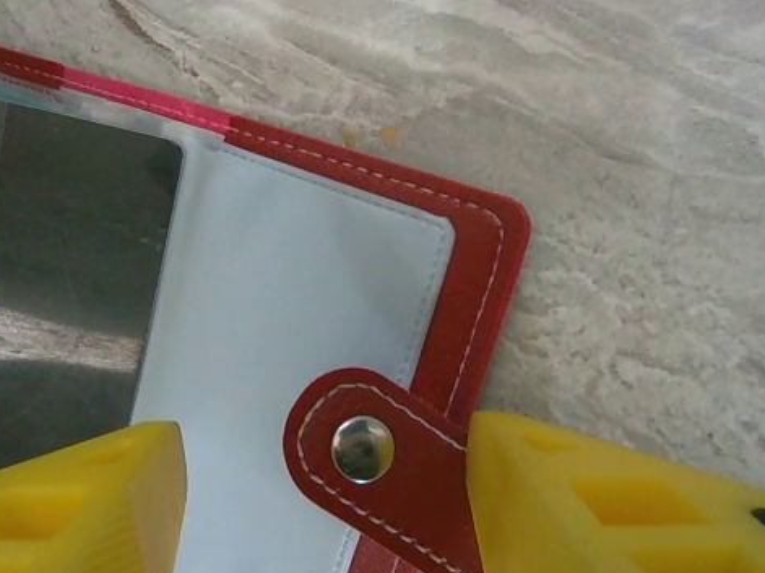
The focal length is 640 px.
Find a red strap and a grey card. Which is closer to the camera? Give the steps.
Red strap: at (411, 510), depth ≈ 9.9 cm
Grey card: at (44, 205), depth ≈ 12.7 cm
Comparison: 9.9 < 12.7
Answer: red strap
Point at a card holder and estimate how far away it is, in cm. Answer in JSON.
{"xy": [319, 258], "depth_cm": 11.8}
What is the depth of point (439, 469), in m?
0.099
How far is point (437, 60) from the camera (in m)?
0.108
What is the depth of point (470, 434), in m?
0.092
